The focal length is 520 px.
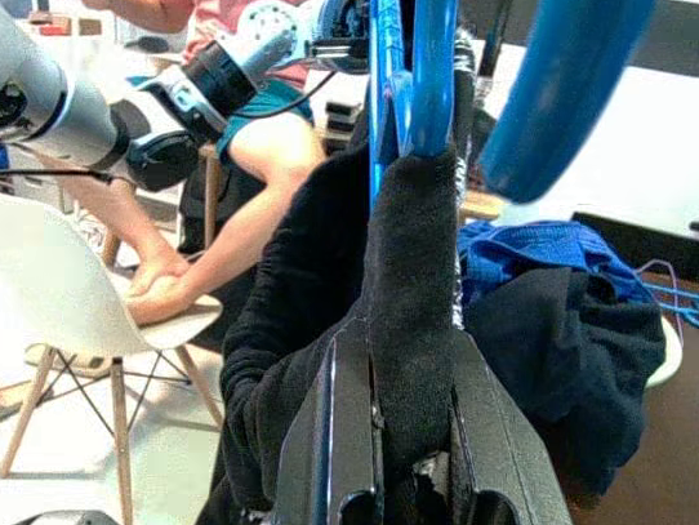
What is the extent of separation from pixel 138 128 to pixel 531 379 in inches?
15.26

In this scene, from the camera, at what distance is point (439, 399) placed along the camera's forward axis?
0.08 meters

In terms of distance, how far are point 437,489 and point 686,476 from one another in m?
0.55

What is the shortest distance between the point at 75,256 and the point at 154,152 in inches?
22.08

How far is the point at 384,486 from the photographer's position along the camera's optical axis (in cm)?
7.3

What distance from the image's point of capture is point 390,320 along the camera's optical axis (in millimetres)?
78

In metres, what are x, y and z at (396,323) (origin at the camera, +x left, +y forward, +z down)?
(-0.007, 0.078, 0.009)

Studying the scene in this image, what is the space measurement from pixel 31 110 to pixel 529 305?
0.42 meters

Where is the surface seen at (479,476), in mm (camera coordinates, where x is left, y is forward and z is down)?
(-16, 65, 27)

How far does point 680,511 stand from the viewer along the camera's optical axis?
1.475 ft

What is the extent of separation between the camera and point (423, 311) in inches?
3.06

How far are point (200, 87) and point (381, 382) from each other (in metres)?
0.41

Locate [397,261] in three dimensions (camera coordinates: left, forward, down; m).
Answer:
(-0.007, 0.079, 0.000)

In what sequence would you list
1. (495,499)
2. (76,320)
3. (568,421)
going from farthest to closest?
(76,320), (568,421), (495,499)

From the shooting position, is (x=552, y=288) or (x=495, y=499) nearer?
(x=495, y=499)

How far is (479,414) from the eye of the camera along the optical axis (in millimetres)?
73

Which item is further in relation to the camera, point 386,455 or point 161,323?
point 161,323

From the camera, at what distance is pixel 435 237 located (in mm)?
79

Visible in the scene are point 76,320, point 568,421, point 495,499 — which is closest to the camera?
point 495,499

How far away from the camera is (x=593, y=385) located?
44.2 cm

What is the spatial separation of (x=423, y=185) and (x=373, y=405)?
34mm

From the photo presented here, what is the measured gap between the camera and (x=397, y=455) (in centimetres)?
7.4

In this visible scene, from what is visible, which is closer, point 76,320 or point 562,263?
point 562,263
